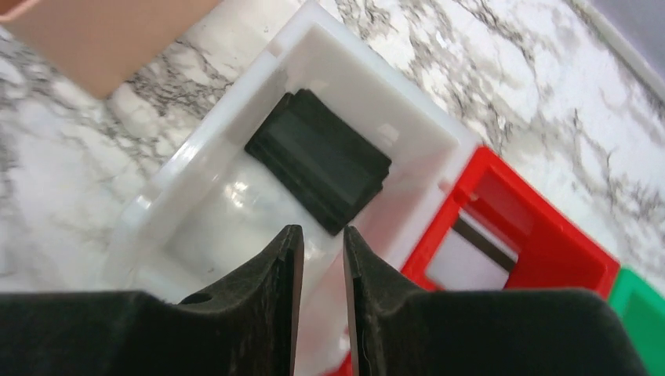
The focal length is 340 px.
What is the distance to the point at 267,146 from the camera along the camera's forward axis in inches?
9.13

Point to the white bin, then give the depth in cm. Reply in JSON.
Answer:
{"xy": [196, 157], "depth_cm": 15.4}

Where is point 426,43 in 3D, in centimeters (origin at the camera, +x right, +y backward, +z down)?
(7.6, -27.7, -12.0)

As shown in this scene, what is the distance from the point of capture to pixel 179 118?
227mm

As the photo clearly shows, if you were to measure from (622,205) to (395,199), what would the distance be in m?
0.246

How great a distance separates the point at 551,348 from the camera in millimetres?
30

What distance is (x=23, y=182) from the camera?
202 mm

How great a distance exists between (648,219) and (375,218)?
284 mm

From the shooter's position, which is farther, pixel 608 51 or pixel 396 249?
pixel 608 51

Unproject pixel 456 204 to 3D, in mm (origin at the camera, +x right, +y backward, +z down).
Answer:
(65, -182, 8)

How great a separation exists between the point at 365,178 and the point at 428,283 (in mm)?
90

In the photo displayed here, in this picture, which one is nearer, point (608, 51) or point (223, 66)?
point (223, 66)

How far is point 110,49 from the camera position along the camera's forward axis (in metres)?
0.199

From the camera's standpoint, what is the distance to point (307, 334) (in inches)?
7.62

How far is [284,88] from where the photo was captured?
8.67 inches

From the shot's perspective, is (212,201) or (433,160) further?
(212,201)

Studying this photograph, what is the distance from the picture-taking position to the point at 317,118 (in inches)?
9.50

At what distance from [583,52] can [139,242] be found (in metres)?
0.394

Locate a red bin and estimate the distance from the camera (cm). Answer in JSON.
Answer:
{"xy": [542, 236], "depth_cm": 21.4}
